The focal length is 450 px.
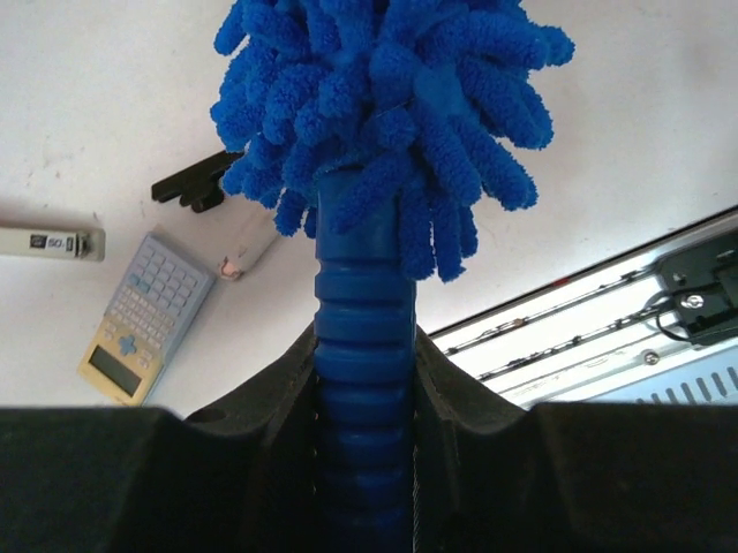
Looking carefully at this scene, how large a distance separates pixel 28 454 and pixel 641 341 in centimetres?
39.1

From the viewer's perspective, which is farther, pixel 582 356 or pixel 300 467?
pixel 582 356

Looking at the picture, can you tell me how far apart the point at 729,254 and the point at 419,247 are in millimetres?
331

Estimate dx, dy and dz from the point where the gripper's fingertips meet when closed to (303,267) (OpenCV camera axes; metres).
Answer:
(-0.057, -0.025, 0.255)

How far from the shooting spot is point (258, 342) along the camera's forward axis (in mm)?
416

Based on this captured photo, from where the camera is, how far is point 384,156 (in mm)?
102

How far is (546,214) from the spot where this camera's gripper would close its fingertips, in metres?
0.261

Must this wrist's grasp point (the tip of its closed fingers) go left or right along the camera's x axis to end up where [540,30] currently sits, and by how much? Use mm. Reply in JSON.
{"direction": "right", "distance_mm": 38}

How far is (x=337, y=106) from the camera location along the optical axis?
94 millimetres

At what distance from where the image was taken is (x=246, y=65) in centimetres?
10.9

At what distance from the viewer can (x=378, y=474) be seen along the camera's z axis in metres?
0.105

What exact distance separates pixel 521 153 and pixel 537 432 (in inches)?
14.10

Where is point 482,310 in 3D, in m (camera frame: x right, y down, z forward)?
(0.093, 0.028, 0.371)

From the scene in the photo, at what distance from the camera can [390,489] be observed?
105 millimetres

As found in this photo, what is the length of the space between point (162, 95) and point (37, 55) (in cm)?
15.6

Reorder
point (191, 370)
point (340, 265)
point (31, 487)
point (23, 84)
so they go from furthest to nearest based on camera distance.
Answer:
1. point (23, 84)
2. point (191, 370)
3. point (340, 265)
4. point (31, 487)

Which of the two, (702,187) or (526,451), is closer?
(526,451)

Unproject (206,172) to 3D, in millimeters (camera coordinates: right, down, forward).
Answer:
(-149, -95, 414)

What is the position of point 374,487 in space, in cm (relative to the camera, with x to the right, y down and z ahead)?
(0.1, 4.9, 10.5)

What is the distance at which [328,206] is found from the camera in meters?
0.109

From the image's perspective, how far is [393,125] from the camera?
96 millimetres

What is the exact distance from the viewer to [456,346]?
1.232 ft

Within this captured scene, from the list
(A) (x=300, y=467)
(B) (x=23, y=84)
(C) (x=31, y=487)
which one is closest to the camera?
(C) (x=31, y=487)

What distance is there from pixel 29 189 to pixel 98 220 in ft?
0.306

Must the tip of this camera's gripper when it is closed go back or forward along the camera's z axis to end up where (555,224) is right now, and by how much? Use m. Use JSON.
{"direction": "forward", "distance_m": 0.207}

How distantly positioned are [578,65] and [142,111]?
394 millimetres

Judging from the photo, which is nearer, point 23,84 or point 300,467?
point 300,467
